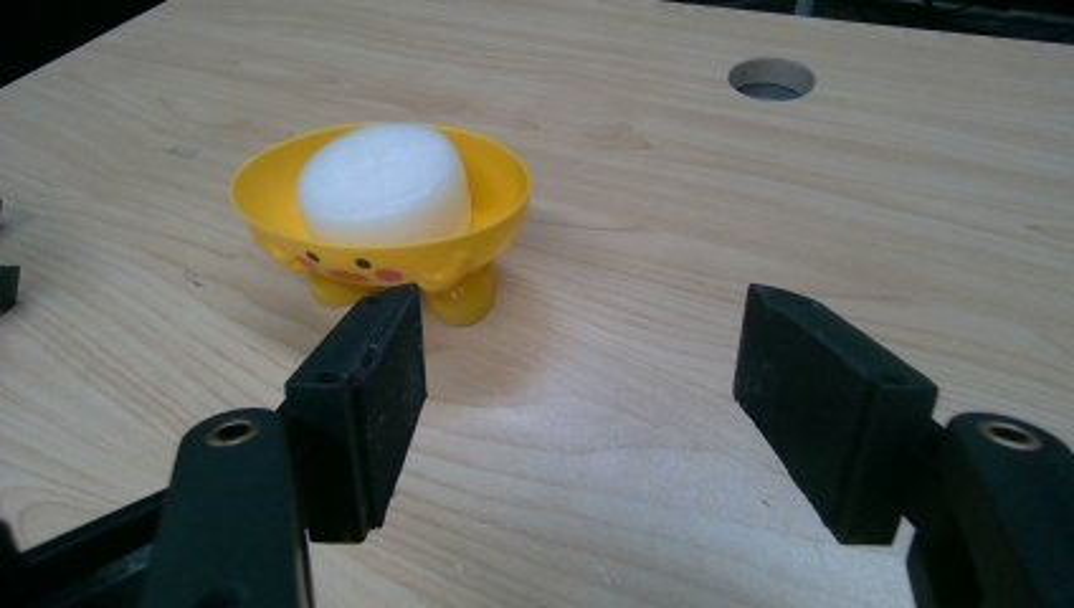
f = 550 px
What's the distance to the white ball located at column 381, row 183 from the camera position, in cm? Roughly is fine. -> 20
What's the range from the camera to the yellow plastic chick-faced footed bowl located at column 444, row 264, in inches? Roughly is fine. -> 8
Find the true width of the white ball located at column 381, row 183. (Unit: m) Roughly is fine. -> 0.06
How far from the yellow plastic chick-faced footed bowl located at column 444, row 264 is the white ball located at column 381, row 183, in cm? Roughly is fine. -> 4
